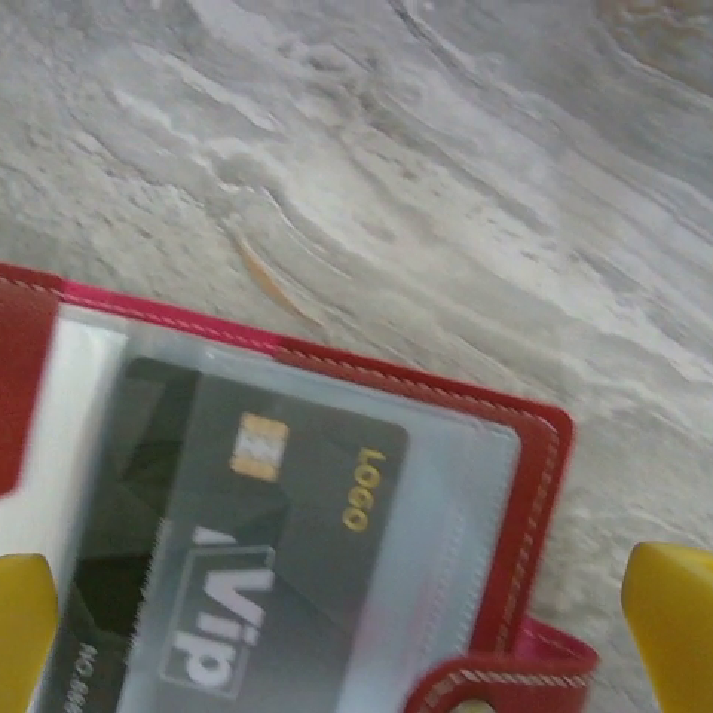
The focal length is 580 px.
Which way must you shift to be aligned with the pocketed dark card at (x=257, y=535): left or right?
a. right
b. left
b. left
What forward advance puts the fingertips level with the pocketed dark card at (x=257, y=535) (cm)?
1.3 cm
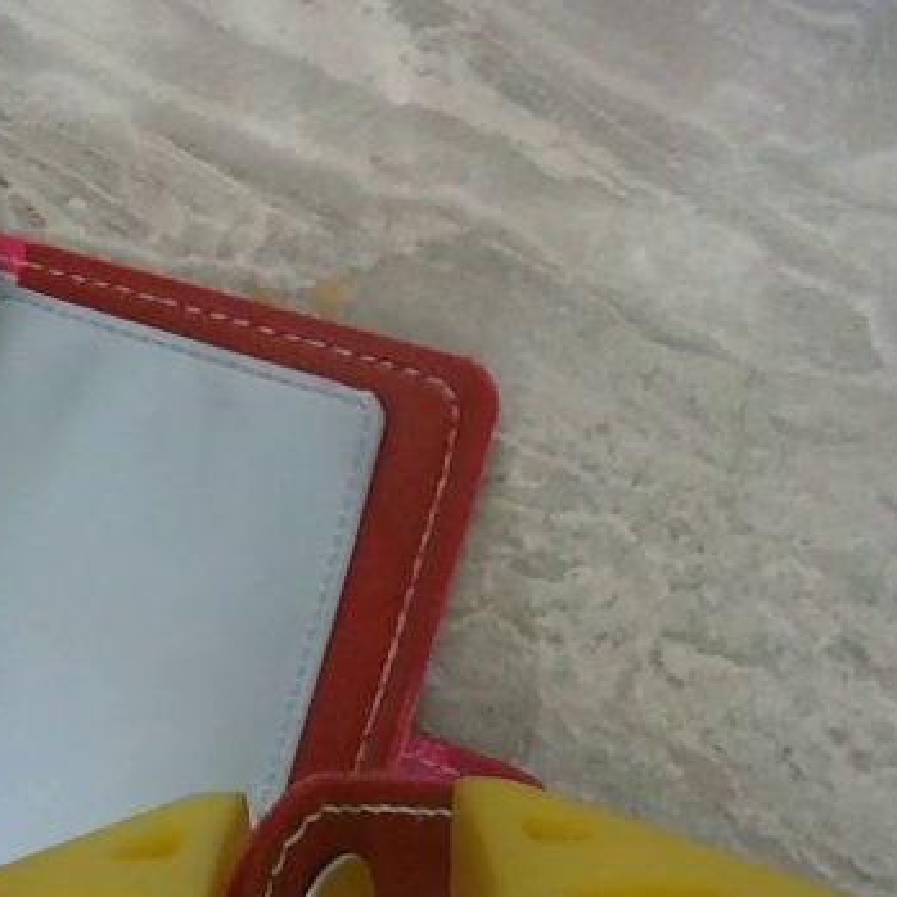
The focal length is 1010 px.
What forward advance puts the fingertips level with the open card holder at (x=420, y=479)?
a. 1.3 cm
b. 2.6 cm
b. 2.6 cm
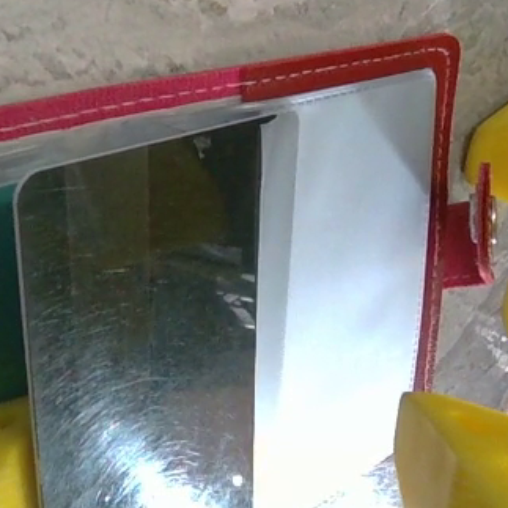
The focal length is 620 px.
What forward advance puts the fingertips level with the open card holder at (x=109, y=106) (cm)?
1.7 cm
